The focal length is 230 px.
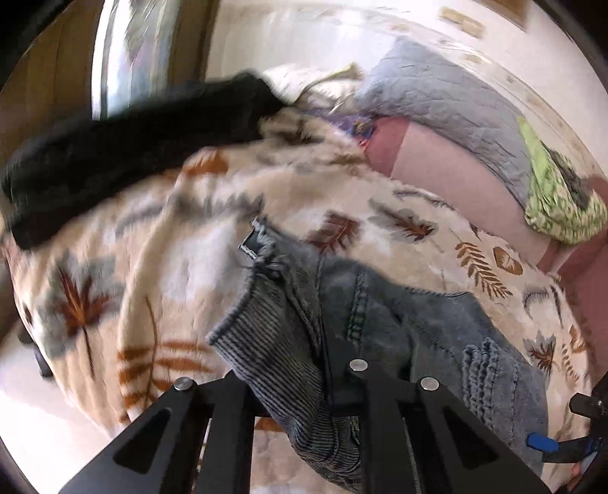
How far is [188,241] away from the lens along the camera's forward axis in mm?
223

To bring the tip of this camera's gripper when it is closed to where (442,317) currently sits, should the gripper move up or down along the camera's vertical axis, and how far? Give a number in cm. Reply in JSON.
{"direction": "down", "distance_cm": 2.6}

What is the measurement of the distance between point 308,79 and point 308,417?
732 millimetres

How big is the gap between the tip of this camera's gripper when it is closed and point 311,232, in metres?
0.175

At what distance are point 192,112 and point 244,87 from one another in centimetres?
13.6

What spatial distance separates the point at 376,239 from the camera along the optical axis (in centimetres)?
31.7

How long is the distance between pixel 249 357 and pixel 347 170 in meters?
0.472

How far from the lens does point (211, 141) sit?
37.1 cm

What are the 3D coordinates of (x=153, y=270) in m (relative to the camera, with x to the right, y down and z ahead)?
(-0.136, 0.008, 0.182)

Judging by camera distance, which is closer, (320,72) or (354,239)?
(354,239)

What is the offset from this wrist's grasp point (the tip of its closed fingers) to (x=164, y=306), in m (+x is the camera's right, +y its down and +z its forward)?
(-0.115, 0.003, 0.036)

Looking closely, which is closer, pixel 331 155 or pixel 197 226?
pixel 197 226

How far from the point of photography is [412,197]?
0.475 meters

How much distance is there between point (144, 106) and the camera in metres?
0.237

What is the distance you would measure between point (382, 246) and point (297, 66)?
66.0cm

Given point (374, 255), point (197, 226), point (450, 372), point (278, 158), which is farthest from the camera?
point (278, 158)

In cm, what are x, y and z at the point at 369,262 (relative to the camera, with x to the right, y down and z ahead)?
(8.3, 0.1, 27.9)

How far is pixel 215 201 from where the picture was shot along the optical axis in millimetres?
283

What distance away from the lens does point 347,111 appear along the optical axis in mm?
547

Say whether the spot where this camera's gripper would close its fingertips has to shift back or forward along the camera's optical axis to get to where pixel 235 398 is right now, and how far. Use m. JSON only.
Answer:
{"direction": "back", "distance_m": 0.065}

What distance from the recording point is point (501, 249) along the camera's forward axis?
0.451 meters

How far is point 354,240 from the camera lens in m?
0.301

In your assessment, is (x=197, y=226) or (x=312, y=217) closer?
(x=197, y=226)

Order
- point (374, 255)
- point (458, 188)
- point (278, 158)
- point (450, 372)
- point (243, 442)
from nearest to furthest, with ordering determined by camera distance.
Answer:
point (243, 442) → point (450, 372) → point (374, 255) → point (278, 158) → point (458, 188)

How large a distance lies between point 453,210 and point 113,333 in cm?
69.0

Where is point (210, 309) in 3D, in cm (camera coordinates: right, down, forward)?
(-7.5, 3.9, 17.8)

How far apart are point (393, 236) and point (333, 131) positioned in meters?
0.391
